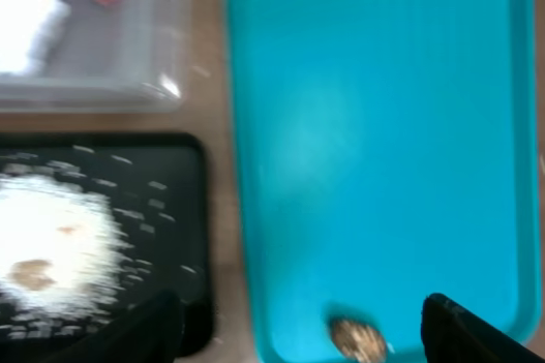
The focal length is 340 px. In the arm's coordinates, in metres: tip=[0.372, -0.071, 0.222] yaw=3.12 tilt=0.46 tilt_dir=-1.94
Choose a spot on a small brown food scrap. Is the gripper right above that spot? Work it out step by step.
Small brown food scrap: pixel (28, 275)
Going straight down, the gripper lands at: (263, 215)
Error right in the picture ≈ -0.200 m
Error up in the picture ≈ -0.050 m
Picture right, in the arm's axes = (cos(yaw), sin(yaw)) = (cos(3.12), sin(3.12)) = (-1.000, 0.022)
Picture up, in the arm's axes = (-sin(yaw), cos(yaw)) = (-0.022, -1.000)
Move = error right × picture right + error up × picture up = -0.200 × (-1.000, 0.022) + (-0.050) × (-0.022, -1.000) = (0.201, 0.046) m
Goal = tip + move = (0.372, -0.071) + (0.201, 0.046) = (0.573, -0.025) m
Length of the move = √(0.201² + 0.046²) = 0.206 m
Lined up (within 0.02 m)? 0.206 ≥ 0.02, so no
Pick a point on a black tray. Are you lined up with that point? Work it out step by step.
Black tray: pixel (163, 155)
Going straight down, the gripper lands at: (263, 215)
Error right in the picture ≈ -0.089 m
Error up in the picture ≈ 0.055 m
Picture right, in the arm's axes = (cos(yaw), sin(yaw)) = (cos(3.12), sin(3.12)) = (-1.000, 0.022)
Picture up, in the arm's axes = (-sin(yaw), cos(yaw)) = (-0.022, -1.000)
Move = error right × picture right + error up × picture up = -0.089 × (-1.000, 0.022) + 0.055 × (-0.022, -1.000) = (0.088, -0.057) m
Goal = tip + move = (0.372, -0.071) + (0.088, -0.057) = (0.460, -0.128) m
Length of the move = √(0.088² + (-0.057)²) = 0.105 m
Lined up (within 0.02 m)? 0.105 ≥ 0.02, so no
